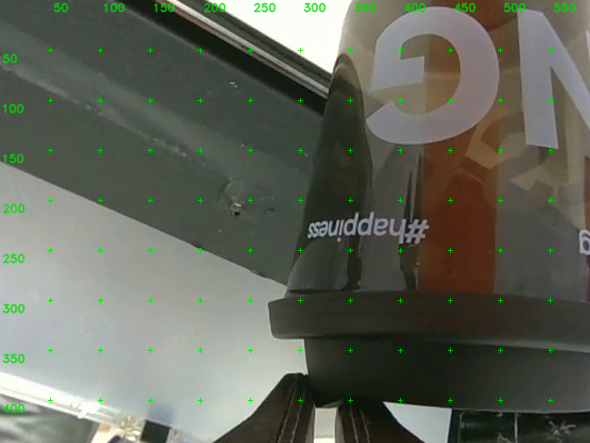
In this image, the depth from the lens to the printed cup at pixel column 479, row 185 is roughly 9.8 centimetres.
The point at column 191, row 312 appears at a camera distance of 41.6 centimetres.
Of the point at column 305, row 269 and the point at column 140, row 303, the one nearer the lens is the point at column 305, row 269.
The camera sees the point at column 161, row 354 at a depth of 48.9 centimetres.
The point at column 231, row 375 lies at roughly 50.7 centimetres from the camera.
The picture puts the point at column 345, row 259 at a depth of 10.1 centimetres.
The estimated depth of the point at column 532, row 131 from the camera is 10.2 centimetres.
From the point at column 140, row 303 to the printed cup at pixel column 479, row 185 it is 35.6 centimetres.
